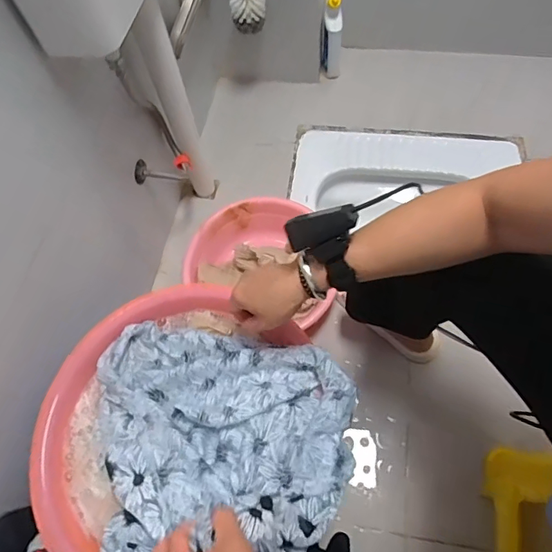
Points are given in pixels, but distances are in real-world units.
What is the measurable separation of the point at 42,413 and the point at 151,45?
1.886 feet

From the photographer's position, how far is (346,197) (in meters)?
1.139

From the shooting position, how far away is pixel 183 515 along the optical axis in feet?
1.680

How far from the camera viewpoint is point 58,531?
1.740 ft

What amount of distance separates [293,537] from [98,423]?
0.893 feet

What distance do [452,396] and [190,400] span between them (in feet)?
1.665

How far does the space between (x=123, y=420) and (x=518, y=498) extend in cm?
54.2

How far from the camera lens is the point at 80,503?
0.559 m

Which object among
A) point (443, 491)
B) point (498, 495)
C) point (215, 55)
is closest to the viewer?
point (498, 495)

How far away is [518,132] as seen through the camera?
123.3 cm

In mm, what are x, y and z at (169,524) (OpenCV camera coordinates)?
(-110, 251, 513)

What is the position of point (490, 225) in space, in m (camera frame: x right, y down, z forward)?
(0.181, -0.044, 0.387)

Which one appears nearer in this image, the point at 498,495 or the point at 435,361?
the point at 498,495

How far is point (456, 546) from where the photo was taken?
766mm

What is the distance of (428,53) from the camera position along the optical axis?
4.040ft

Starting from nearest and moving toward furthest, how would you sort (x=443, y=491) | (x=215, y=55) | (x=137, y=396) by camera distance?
(x=137, y=396) < (x=443, y=491) < (x=215, y=55)

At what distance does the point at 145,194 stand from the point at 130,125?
5.14 inches

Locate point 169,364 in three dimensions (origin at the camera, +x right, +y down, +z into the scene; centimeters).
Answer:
(-14.0, 11.2, 62.6)

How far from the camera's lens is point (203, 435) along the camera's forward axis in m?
0.558

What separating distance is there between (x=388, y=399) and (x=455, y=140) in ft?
2.082

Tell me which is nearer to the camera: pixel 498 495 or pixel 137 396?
pixel 137 396

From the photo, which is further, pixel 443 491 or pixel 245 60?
pixel 245 60

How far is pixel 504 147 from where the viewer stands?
1076mm
